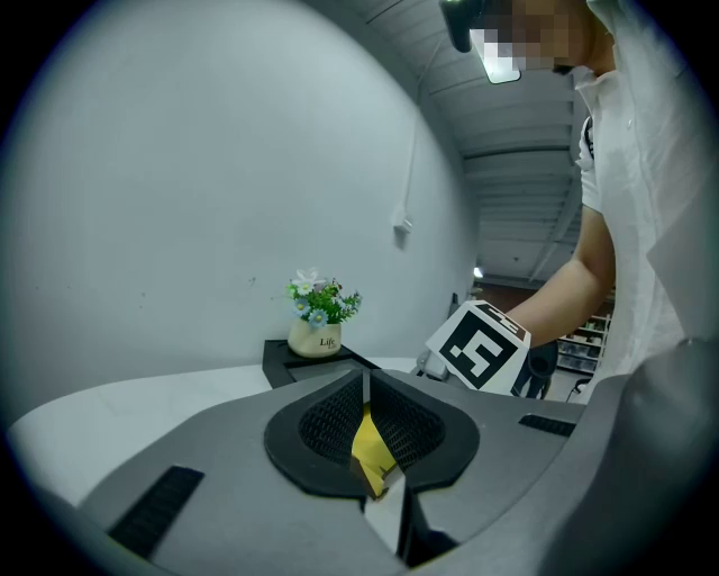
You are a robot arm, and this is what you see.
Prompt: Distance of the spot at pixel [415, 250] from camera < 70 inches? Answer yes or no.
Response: Yes.

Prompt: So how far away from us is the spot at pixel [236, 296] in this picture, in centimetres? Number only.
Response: 34.3

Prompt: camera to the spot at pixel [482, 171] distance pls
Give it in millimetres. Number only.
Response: 1319

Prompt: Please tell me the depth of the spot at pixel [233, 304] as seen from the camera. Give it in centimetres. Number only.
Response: 33.9

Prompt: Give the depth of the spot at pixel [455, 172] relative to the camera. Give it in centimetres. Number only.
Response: 124.5

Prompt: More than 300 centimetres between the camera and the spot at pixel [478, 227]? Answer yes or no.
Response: No.

